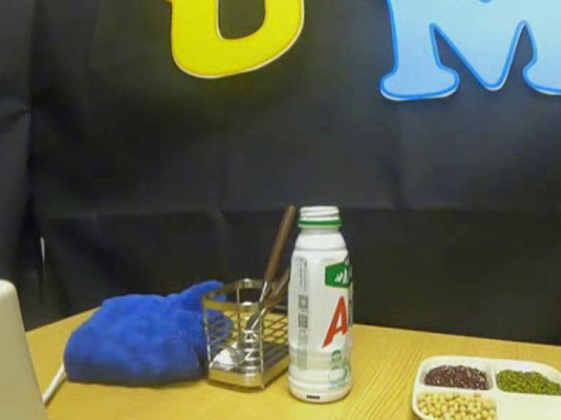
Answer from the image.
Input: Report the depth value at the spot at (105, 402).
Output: 41.5 cm
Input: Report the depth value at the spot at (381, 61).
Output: 65.6 cm
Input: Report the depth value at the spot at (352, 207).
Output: 68.3 cm
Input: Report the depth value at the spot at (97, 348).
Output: 46.5 cm
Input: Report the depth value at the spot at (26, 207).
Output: 103.4 cm
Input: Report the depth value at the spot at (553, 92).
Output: 53.5 cm
